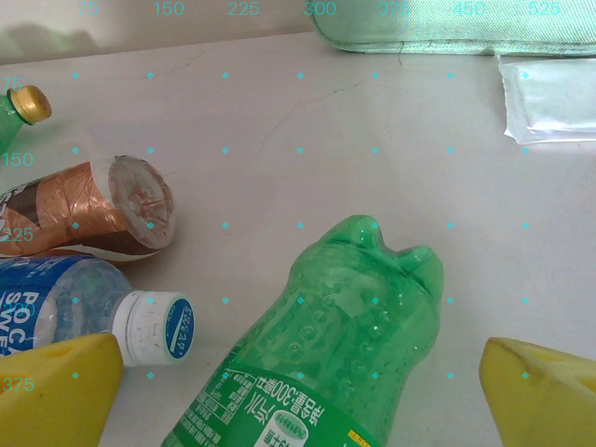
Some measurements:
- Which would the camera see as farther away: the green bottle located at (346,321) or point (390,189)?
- Point (390,189).
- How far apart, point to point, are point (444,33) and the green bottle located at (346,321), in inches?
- Roughly 11 inches.
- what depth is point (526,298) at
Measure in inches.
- Roughly 7 inches.
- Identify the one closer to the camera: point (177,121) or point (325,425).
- Point (325,425).
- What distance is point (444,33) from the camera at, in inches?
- Roughly 12 inches.
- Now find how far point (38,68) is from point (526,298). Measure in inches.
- Roughly 22 inches.
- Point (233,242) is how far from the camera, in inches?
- Roughly 9 inches.
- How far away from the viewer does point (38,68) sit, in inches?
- Roughly 18 inches.
